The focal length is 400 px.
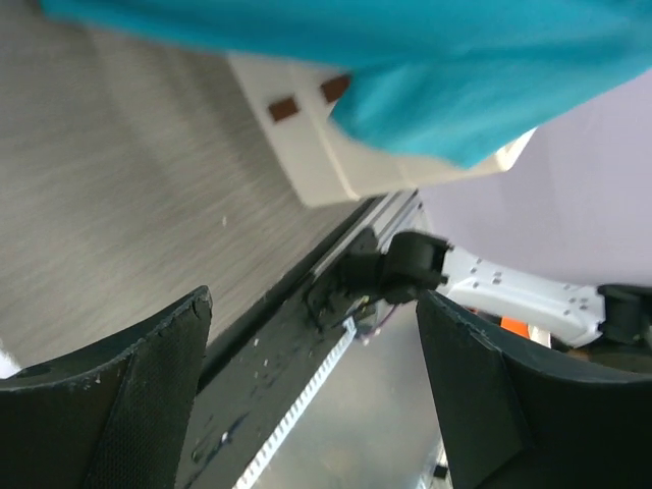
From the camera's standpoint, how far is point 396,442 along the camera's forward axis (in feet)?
2.20

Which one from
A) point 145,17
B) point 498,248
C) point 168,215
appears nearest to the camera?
point 145,17

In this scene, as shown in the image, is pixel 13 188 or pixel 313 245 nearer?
pixel 13 188

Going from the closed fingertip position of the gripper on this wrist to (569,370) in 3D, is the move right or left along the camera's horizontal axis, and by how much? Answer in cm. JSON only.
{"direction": "right", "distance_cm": 4.6}

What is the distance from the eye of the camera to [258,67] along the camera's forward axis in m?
0.43

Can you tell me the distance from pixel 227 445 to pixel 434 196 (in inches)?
23.36

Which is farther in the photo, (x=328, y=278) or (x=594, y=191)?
(x=594, y=191)

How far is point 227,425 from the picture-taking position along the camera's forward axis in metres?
0.41

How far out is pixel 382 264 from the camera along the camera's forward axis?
20.69 inches

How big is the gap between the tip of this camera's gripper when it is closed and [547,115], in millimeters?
235

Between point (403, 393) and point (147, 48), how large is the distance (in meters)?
0.64

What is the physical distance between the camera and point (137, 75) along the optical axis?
0.36m

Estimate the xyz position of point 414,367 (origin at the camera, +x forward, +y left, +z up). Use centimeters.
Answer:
(74.5, -16.3, -22.5)

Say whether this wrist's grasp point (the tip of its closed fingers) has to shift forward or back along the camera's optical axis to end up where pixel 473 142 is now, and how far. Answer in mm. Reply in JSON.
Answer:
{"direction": "forward", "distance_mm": 167}

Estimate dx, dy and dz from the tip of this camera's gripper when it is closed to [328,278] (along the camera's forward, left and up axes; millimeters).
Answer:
(397, -6, -25)

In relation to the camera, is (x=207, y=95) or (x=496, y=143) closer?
(x=496, y=143)

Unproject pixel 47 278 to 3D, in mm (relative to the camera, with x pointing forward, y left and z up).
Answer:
(292, 206, -24)

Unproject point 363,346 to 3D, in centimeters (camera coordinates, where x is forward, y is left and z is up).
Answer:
(61.3, -5.6, -15.3)

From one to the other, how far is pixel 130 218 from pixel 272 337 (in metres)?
0.21

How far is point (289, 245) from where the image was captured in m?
0.51

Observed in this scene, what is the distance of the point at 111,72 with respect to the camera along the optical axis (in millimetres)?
343

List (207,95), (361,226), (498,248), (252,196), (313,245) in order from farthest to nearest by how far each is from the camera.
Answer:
(498,248)
(361,226)
(313,245)
(252,196)
(207,95)

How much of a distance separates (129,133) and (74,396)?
1.118 ft

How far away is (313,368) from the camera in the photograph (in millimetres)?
515

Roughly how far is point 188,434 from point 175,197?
8.82 inches

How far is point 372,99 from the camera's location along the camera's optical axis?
0.30 metres

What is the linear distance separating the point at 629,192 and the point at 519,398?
722mm
